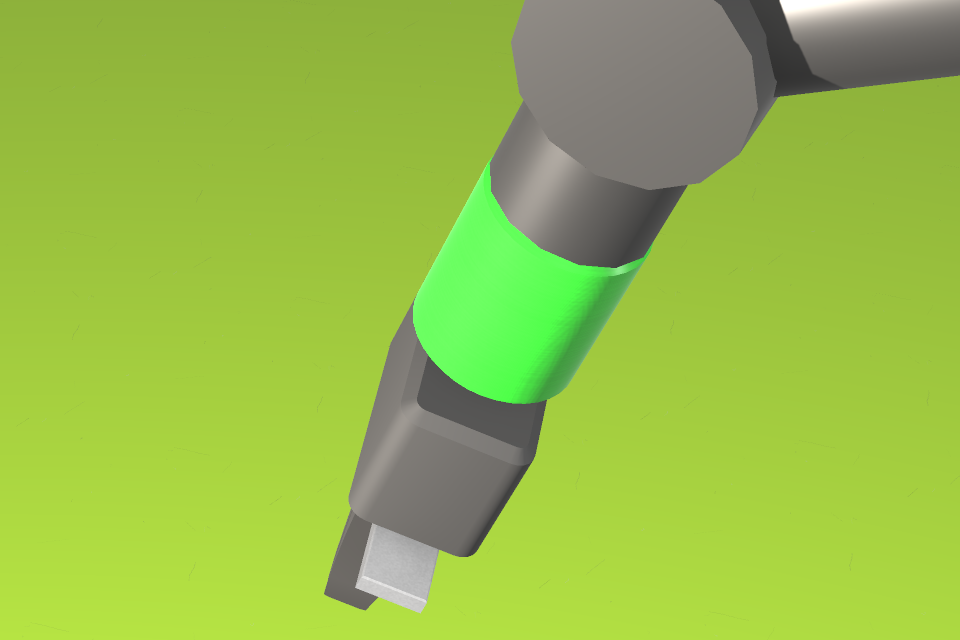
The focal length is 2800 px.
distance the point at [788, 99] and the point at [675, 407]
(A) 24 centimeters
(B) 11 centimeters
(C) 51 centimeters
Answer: (C) 51 centimeters
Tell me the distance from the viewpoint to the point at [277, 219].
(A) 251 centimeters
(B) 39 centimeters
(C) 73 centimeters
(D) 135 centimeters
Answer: (A) 251 centimeters
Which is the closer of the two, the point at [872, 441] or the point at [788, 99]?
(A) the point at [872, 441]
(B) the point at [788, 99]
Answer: (A) the point at [872, 441]
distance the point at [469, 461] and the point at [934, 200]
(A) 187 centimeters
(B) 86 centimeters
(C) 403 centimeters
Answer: (A) 187 centimeters
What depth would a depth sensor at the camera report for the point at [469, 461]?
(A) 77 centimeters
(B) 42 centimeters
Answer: (A) 77 centimeters
